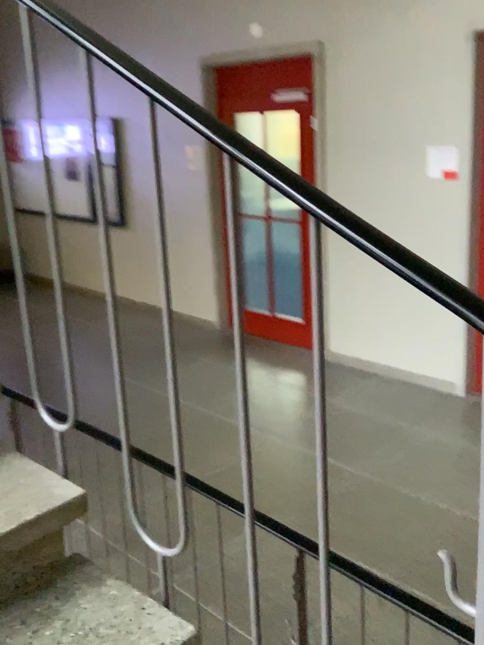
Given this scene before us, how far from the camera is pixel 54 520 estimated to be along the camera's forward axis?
1.36 m

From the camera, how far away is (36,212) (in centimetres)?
135

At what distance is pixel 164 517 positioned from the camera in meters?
2.81

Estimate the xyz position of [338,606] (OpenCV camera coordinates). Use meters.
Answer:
(0.38, 1.13, 2.98)

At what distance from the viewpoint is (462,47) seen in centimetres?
460

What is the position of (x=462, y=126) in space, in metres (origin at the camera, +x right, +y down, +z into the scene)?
(1.43, -1.27, 4.74)

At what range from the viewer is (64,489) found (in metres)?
1.38

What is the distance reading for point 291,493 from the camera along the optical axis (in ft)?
13.5

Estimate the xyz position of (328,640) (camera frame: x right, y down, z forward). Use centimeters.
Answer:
(29, 107, 253)

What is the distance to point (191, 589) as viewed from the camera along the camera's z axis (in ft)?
8.41

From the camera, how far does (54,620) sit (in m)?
1.29

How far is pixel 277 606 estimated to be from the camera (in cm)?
311
